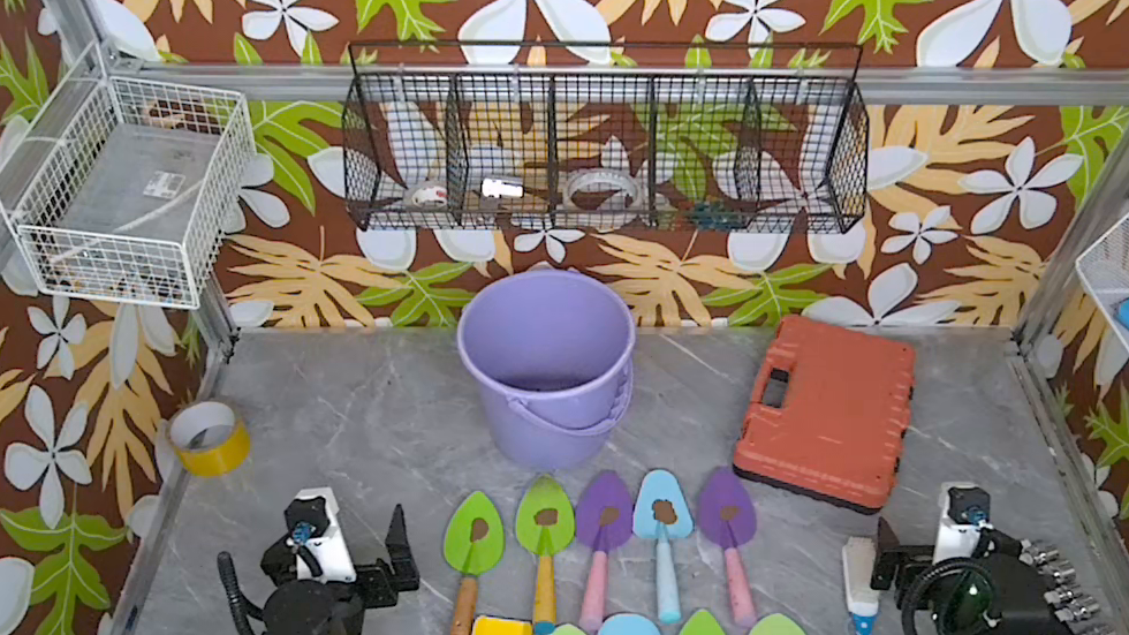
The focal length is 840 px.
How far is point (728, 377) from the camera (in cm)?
117.4
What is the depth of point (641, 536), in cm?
101.6
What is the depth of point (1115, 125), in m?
0.999
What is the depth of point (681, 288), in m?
1.204
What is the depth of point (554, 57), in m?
0.933
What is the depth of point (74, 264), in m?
0.782
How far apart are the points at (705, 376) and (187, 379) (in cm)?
73.2
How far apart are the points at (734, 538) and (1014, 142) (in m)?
0.587
